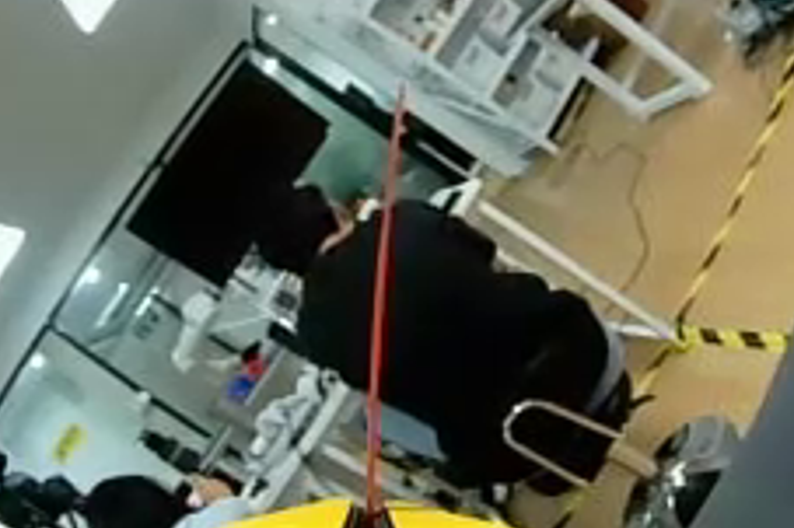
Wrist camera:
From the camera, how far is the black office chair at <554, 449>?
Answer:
roughly 1253mm
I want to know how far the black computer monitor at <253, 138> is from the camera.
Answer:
roughly 2148mm
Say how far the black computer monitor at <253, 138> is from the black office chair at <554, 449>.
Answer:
roughly 1283mm
